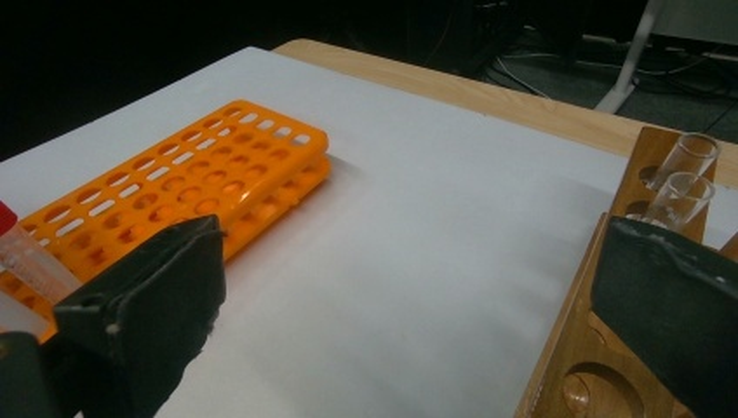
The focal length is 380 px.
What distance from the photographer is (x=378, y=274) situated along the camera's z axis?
0.860 feet

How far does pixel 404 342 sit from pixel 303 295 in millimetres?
75

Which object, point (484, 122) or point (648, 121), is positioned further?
point (648, 121)

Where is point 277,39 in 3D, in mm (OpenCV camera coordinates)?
(-332, -621, 1383)

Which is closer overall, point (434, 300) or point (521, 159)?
point (434, 300)

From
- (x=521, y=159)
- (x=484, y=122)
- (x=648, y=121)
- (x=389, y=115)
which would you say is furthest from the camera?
(x=648, y=121)

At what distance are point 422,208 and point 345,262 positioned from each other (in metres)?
0.077

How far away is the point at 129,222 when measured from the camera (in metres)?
0.253

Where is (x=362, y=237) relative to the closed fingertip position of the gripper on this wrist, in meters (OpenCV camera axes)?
(-0.013, 0.016, 0.175)

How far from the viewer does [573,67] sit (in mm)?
1699

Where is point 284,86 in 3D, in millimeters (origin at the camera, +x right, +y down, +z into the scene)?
(-106, -155, 480)

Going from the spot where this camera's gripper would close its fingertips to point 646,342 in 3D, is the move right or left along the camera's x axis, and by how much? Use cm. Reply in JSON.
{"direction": "right", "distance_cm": 4.5}

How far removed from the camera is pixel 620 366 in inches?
4.84

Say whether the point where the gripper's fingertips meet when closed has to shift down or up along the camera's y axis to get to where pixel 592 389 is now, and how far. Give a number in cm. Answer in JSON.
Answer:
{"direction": "down", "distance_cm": 5.1}

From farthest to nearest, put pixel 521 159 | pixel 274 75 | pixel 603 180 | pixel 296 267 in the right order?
pixel 274 75
pixel 521 159
pixel 603 180
pixel 296 267

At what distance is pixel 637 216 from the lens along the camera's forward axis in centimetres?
17.0

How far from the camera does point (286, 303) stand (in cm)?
25.2

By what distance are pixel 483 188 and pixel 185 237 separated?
273 mm

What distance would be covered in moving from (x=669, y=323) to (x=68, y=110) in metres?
1.068

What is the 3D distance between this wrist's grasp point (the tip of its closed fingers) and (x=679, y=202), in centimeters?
12.0

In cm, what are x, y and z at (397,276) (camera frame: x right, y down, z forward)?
(2.0, 4.6, 25.9)

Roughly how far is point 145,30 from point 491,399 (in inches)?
43.63

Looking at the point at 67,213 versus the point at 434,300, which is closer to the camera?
the point at 434,300

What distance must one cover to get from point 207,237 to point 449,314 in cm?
19.0

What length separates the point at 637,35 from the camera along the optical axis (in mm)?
1321

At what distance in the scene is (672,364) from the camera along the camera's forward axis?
0.221 ft

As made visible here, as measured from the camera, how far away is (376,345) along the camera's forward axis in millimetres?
226
